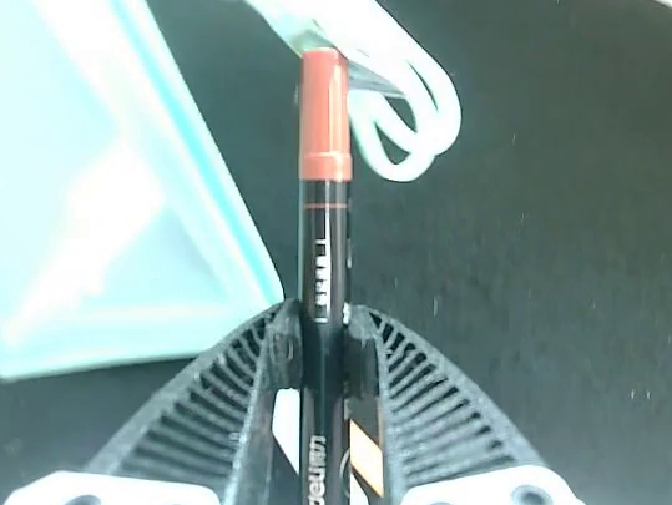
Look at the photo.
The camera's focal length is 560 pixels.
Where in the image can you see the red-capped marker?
(x=323, y=175)
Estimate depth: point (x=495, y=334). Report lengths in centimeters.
26.8 cm
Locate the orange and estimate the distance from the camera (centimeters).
Not found
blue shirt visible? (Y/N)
N
